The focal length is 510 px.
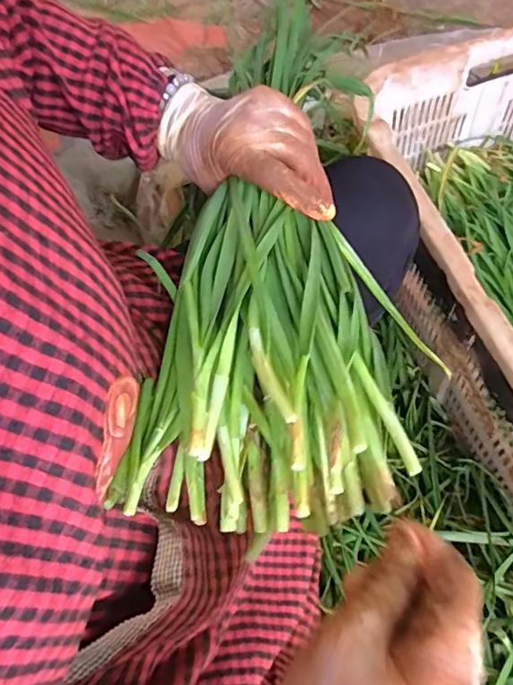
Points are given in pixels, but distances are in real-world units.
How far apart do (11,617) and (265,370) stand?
0.140 m

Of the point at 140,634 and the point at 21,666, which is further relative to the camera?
the point at 140,634

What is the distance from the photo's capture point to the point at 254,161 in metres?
0.347

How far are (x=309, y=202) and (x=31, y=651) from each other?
0.916 feet

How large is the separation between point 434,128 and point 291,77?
0.394 meters

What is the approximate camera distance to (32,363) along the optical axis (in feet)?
0.684

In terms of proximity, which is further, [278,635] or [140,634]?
[278,635]

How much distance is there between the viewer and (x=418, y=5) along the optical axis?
4.050 ft

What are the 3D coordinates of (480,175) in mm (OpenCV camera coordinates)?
(327, -244, 727)

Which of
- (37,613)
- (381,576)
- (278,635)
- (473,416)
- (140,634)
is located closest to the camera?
(37,613)

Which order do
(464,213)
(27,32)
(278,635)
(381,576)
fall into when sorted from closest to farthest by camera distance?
(381,576), (27,32), (278,635), (464,213)

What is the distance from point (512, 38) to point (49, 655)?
0.802 meters

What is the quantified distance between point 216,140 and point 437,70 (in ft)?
1.458

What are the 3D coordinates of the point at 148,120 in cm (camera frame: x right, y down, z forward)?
(-8.2, -16.9, 38.9)

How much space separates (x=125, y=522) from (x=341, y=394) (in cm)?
14.8

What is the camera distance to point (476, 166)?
0.744m

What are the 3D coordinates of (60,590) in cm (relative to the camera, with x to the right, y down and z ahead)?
(-7.9, 10.1, 21.8)

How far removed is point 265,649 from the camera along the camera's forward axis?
0.416m

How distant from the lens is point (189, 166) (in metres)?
0.402

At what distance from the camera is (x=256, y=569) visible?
471 mm

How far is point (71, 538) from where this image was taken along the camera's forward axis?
8.69 inches

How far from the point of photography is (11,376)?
0.203 m
